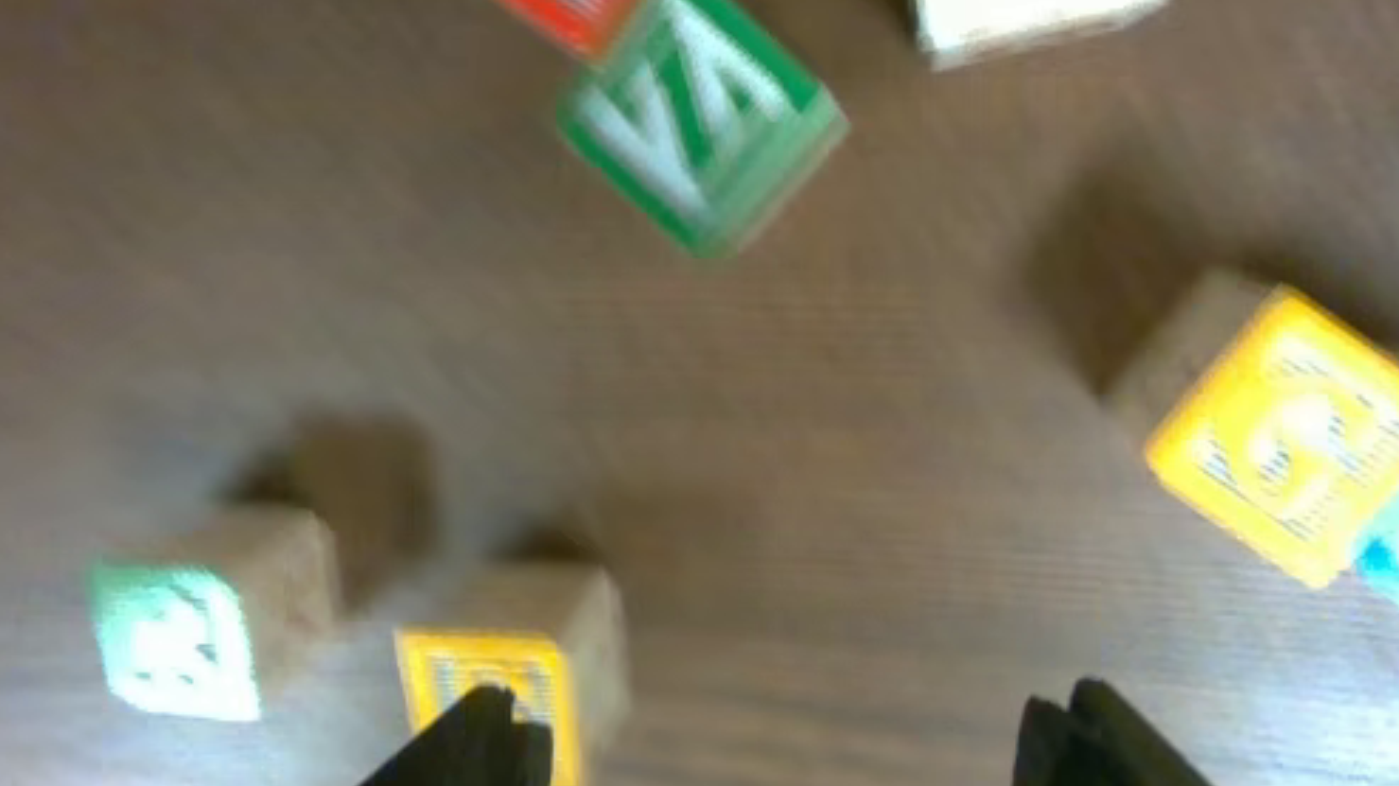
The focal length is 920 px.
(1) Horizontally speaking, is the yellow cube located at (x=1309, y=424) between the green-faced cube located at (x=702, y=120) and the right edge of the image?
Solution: yes
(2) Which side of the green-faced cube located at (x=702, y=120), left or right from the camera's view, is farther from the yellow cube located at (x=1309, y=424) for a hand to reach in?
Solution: left
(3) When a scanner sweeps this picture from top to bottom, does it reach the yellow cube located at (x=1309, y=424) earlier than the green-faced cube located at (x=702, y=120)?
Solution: no
